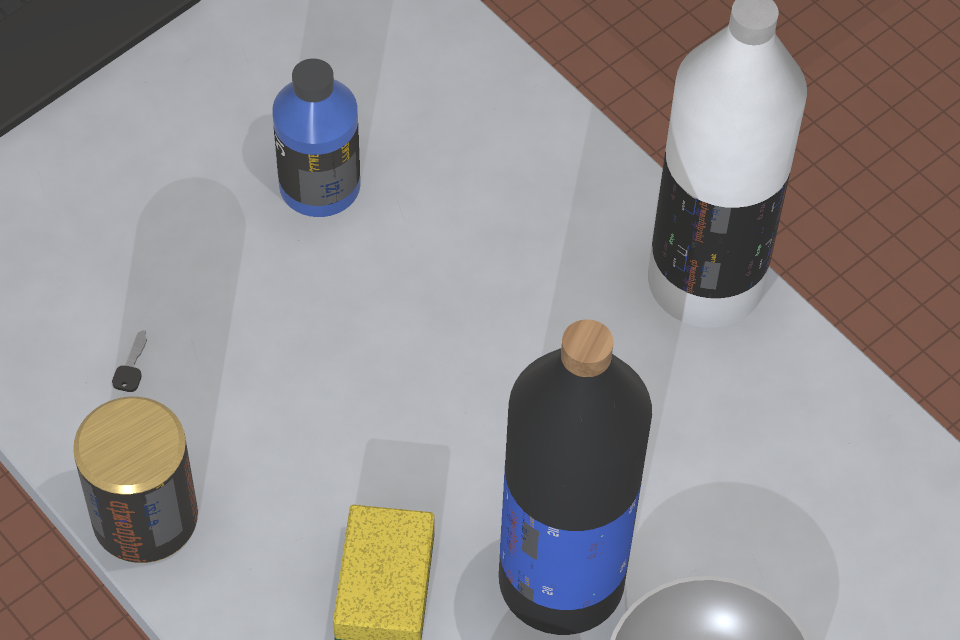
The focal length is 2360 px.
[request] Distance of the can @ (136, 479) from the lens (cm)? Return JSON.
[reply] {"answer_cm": 155}
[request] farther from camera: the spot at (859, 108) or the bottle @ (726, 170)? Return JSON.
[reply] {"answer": "spot at (859, 108)"}
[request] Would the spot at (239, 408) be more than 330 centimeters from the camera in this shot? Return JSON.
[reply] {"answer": false}
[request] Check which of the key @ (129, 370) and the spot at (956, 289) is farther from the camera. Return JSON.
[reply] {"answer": "spot at (956, 289)"}
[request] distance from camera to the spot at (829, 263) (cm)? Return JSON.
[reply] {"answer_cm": 276}
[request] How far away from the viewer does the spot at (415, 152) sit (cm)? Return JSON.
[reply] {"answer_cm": 183}
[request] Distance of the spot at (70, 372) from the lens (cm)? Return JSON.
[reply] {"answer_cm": 172}
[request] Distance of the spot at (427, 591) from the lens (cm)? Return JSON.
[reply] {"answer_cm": 163}
